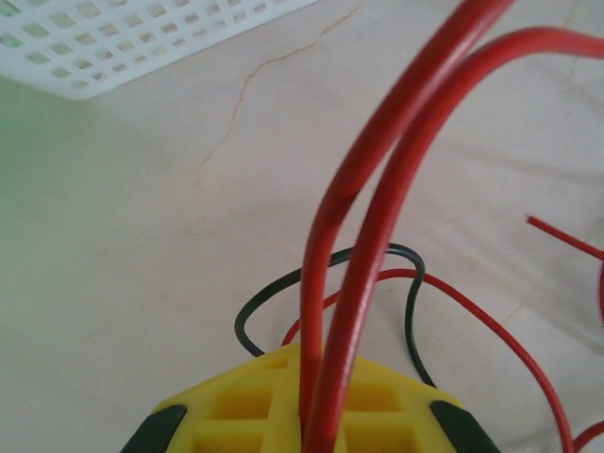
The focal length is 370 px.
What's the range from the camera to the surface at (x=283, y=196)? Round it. 7 inches
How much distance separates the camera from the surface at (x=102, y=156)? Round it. 8 inches
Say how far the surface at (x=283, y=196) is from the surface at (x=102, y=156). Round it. 4 inches
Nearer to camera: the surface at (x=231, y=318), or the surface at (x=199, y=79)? the surface at (x=231, y=318)
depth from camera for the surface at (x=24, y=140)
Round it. 8 inches
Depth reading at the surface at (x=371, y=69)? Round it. 7 inches
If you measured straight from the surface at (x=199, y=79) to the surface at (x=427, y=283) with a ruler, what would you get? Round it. 6 inches
